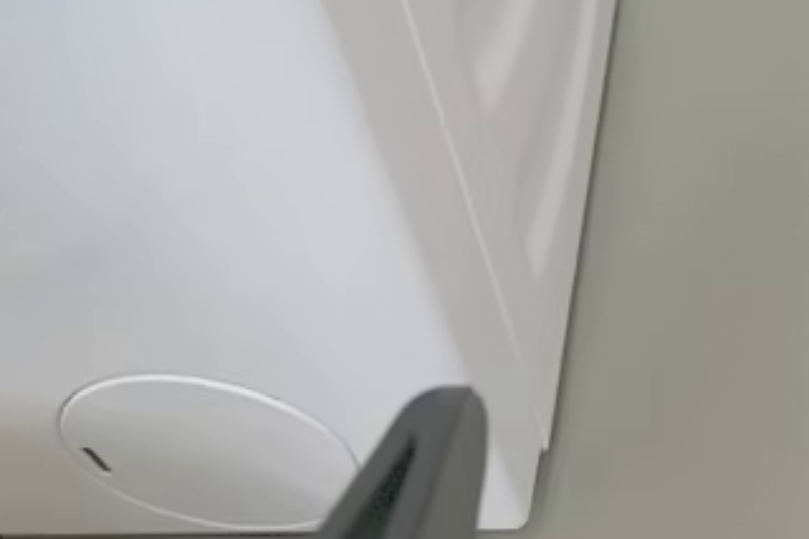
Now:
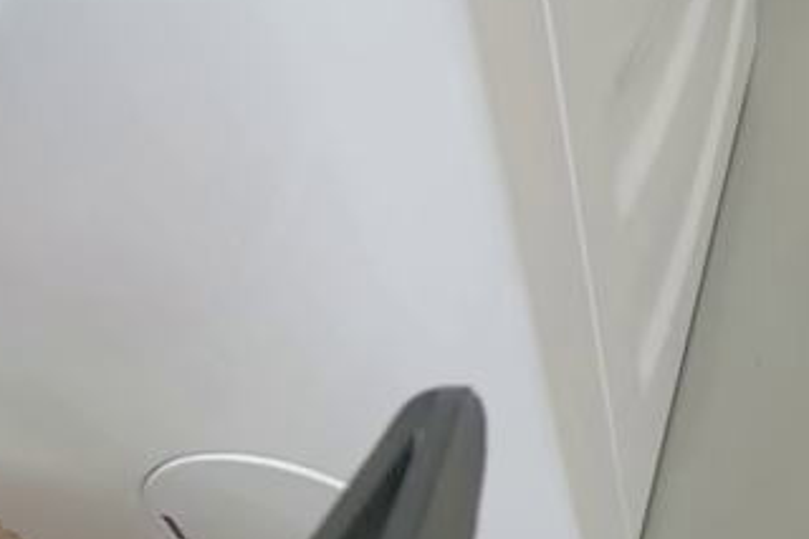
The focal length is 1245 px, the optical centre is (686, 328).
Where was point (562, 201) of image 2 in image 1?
[415, 95]
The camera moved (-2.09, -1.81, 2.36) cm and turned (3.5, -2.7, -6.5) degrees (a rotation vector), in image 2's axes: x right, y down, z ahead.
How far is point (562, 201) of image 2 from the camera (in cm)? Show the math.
In image 1: (415, 95)
Lens distortion: small
Corrected for the turn = (415, 95) rotated by (-3.5, 2.7, 6.5) degrees = (501, 149)
Disparity in x = 501 - 562 = -61 px
Pixels from centre = 501 - 686 = -185 px
Depth = (focal length * move right - pixels from centre * move ahead) / disparity = (1245 * (-2.09) - (-185) * 2.36) / (-61) = (-2602.05 - (-436.6)) / (-61) = -2165.45 / (-61) = 35.5 cm
